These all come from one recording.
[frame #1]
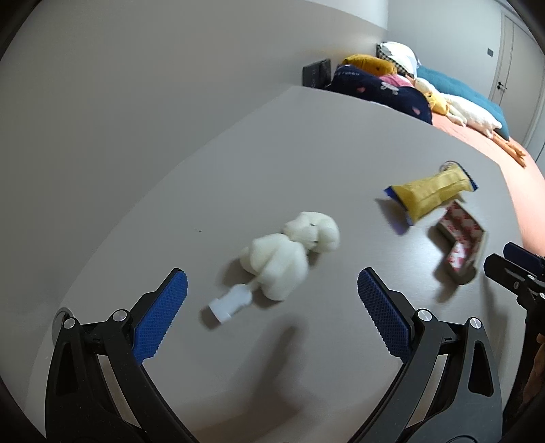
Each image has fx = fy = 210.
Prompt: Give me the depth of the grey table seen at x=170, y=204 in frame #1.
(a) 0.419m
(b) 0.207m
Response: b

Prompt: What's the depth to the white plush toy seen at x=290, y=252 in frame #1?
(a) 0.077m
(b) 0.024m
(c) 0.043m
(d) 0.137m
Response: d

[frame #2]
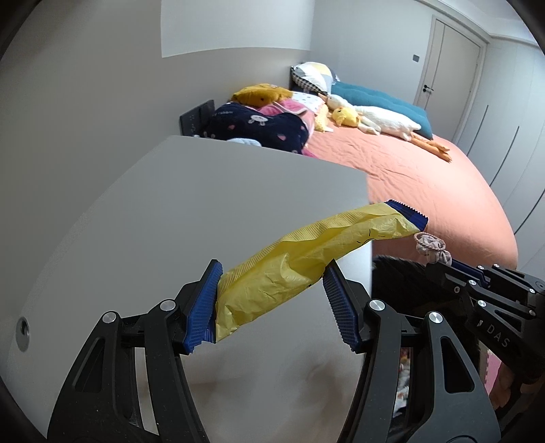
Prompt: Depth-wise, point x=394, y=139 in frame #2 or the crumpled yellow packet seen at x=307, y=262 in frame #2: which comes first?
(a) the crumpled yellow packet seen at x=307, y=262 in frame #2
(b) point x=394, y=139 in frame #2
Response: a

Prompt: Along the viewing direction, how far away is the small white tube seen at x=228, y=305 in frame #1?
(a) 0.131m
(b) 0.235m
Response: a

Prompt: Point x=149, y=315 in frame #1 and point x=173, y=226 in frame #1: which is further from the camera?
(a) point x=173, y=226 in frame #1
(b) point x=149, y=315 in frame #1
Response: a

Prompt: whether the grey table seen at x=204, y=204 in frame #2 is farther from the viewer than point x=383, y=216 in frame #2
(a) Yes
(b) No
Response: a

